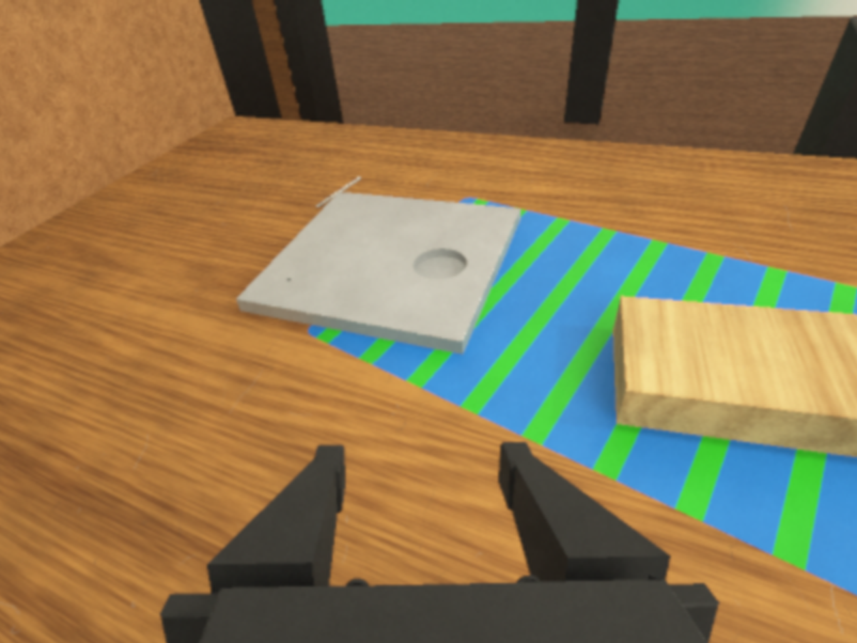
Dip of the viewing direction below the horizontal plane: 41°
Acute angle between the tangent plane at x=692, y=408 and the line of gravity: 1°
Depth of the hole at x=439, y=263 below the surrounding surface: 0.4 inches
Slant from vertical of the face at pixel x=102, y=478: 90°
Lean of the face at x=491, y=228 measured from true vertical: 90°
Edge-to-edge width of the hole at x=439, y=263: 1.9 inches
